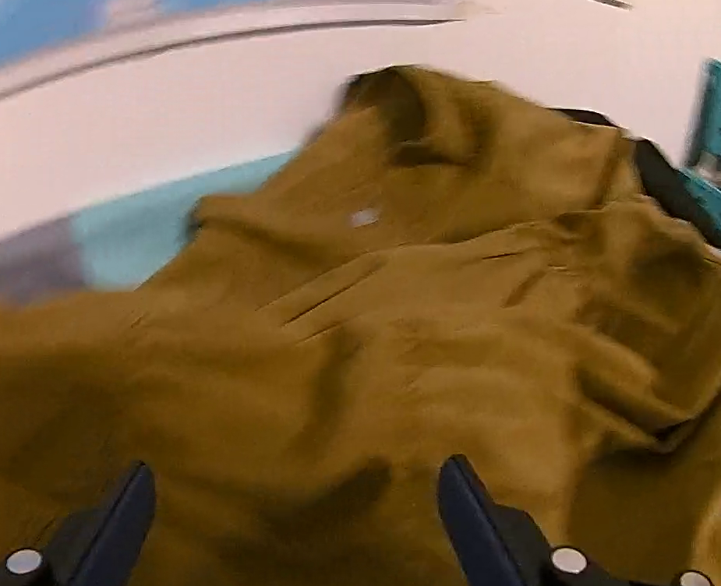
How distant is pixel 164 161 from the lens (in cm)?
31.2

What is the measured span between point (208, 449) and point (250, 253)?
0.418 feet

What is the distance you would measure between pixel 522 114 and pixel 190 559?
1.057ft

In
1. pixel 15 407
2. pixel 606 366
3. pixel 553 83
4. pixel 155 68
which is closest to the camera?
pixel 15 407

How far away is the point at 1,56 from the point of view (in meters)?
0.20

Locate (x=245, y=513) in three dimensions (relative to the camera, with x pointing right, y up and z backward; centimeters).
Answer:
(-3.7, -7.4, -14.5)

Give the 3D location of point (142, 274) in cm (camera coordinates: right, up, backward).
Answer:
(-15.5, 1.5, -31.9)

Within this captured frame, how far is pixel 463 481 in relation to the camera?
0.10 m

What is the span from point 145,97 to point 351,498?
0.27 m

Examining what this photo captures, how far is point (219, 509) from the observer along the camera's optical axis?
145 millimetres

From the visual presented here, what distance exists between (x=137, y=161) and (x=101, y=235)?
0.06 m

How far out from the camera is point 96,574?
6.6cm

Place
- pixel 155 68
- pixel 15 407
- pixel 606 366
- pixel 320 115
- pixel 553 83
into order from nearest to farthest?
pixel 15 407, pixel 606 366, pixel 155 68, pixel 320 115, pixel 553 83

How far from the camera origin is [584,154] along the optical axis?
0.33 m

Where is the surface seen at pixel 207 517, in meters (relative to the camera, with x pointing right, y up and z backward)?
(-0.050, -0.076, -0.143)

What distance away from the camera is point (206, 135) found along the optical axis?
1.043ft

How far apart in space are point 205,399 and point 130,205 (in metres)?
0.21

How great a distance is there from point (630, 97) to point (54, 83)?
25.55 inches

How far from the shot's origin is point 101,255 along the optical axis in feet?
0.99

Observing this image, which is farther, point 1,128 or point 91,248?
point 91,248

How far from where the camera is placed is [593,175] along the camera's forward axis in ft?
1.05

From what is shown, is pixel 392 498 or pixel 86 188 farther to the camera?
pixel 86 188

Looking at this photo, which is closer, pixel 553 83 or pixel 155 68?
pixel 155 68
